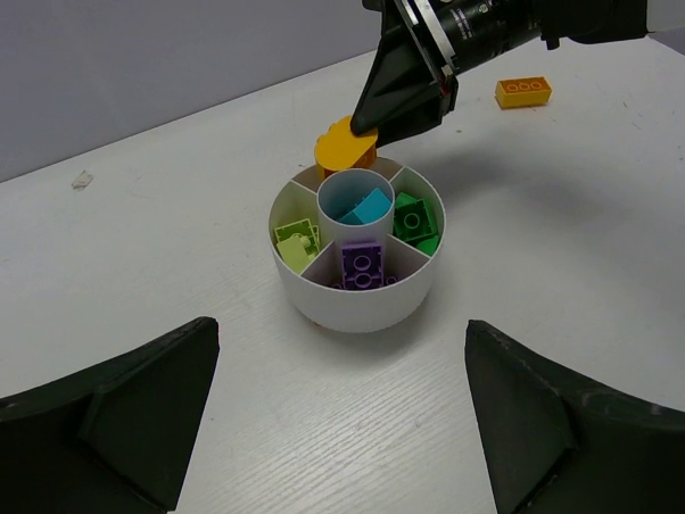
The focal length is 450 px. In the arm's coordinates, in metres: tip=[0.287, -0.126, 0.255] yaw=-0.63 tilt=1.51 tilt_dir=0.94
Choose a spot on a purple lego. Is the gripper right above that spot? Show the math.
Purple lego: at (362, 258)
Going straight down, the gripper lands at: (354, 479)
Offset right in the image: about 0.007 m
Offset up in the image: about 0.141 m
Image right, in the arm's axes = (cos(yaw), sin(yaw)) = (cos(-0.63), sin(-0.63)) = (0.808, -0.589)
Image up, in the arm's axes = (-sin(yaw), cos(yaw)) = (0.589, 0.808)
Move = offset right * image right + offset up * image up = 0.007 * (0.808, -0.589) + 0.141 * (0.589, 0.808) = (0.089, 0.110) m
Target = tip + move = (0.287, -0.126) + (0.089, 0.110) = (0.376, -0.016) m
Length of the move = sqrt(0.089^2 + 0.110^2) = 0.141 m
Lined up (within 0.02 m)? 0.141 >= 0.02, so no
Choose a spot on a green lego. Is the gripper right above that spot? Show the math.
Green lego: at (415, 224)
Going straight down, the gripper lands at: (354, 479)
Offset right in the image: about 0.055 m
Offset up in the image: about 0.193 m
Image right, in the arm's axes = (cos(yaw), sin(yaw)) = (cos(-0.63), sin(-0.63)) = (0.808, -0.589)
Image up, in the arm's axes = (-sin(yaw), cos(yaw)) = (0.589, 0.808)
Move = offset right * image right + offset up * image up = 0.055 * (0.808, -0.589) + 0.193 * (0.589, 0.808) = (0.158, 0.124) m
Target = tip + move = (0.287, -0.126) + (0.158, 0.124) = (0.445, -0.002) m
Length of the move = sqrt(0.158^2 + 0.124^2) = 0.201 m
Lined up (within 0.02 m)? 0.201 >= 0.02, so no
